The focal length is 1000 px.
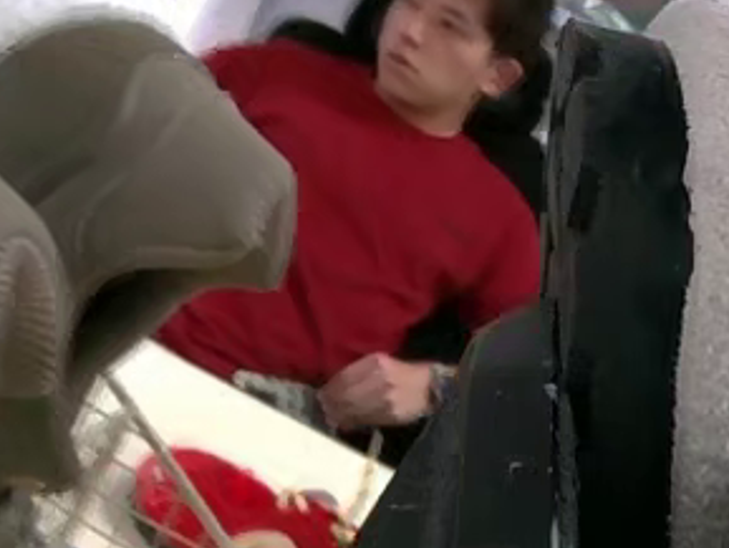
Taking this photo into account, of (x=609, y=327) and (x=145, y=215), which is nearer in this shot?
(x=609, y=327)

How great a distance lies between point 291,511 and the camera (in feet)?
1.792

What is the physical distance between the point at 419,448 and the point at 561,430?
0.011m

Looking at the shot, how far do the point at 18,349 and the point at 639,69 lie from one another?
0.103 m

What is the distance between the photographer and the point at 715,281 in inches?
2.73

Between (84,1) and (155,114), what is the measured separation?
35 millimetres

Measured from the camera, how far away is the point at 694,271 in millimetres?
71

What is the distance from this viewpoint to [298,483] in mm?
702

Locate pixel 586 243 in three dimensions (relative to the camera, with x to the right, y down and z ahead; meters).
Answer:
(0.017, -0.002, 0.074)

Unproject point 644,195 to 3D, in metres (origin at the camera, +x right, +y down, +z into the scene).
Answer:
(0.022, -0.006, 0.074)

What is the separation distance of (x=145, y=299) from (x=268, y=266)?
1.14 inches

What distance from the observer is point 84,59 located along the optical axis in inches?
9.24

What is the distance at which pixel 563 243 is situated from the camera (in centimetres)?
7.9

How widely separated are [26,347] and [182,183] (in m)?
0.085

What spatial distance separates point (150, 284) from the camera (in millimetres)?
243

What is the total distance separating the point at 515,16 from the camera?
99.7cm

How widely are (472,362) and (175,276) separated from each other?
17.2 cm

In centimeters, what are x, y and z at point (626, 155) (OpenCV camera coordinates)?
(2.1, -0.9, 7.6)

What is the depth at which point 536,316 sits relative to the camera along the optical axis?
0.281 ft
